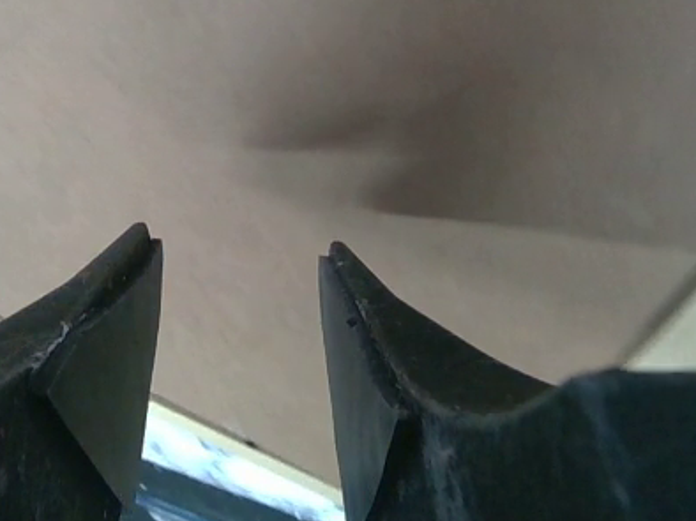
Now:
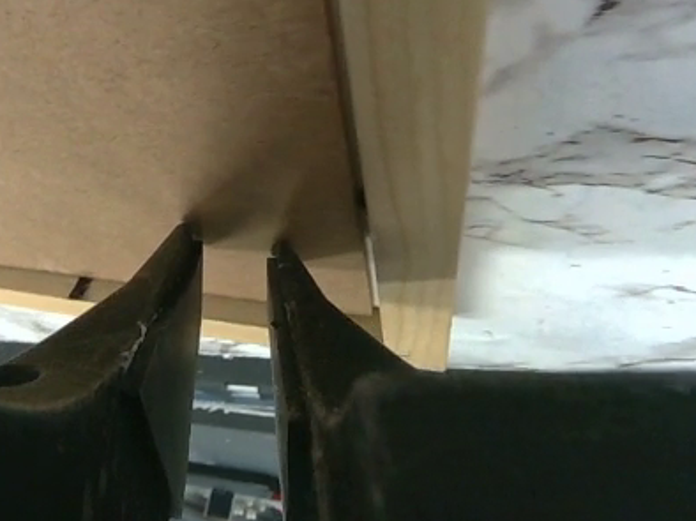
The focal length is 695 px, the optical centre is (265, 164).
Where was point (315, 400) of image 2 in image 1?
on the gripper
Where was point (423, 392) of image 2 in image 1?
on the gripper
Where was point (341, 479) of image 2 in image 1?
on the gripper
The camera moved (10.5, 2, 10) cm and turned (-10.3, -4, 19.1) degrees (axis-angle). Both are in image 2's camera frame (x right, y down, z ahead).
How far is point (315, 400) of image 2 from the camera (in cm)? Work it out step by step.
Match in image 1: it moves with the camera, so can't triangulate
Depth ≈ 6.7 cm
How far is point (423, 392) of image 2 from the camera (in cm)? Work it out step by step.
Match in image 1: it moves with the camera, so can't triangulate
Depth ≈ 3.5 cm
